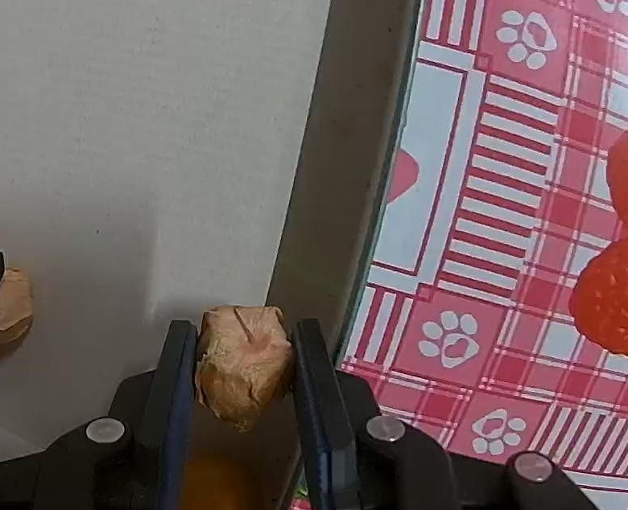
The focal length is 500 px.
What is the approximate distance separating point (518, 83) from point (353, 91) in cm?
5.1

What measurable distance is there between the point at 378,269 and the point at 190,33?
0.092 meters

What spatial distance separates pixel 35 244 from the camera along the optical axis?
15.6cm

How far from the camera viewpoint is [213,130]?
14.3 cm

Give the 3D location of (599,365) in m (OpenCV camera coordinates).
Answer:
(0.099, 0.039, 0.148)

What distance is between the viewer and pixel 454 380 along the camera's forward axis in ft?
0.504

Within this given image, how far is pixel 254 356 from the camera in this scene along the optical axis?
109mm

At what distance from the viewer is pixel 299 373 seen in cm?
10.3

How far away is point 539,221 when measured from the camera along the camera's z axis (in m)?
0.142

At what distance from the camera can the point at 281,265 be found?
0.149 m

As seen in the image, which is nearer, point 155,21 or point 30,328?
point 155,21

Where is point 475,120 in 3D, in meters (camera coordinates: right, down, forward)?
(0.049, -0.039, 0.138)

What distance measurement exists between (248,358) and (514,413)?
0.100m

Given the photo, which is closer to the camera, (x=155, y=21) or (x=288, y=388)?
(x=288, y=388)

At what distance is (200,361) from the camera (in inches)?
4.30

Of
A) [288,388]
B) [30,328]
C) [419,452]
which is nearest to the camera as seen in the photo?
[419,452]

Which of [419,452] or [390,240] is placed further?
[390,240]

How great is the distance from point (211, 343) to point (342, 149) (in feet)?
0.219

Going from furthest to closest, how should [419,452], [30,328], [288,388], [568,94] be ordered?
[30,328] > [568,94] > [288,388] > [419,452]

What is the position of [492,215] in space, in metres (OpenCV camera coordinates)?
(0.054, -0.011, 0.143)

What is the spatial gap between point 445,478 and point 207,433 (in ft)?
0.368

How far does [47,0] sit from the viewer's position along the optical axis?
0.453 feet

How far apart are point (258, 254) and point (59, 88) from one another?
0.088 metres
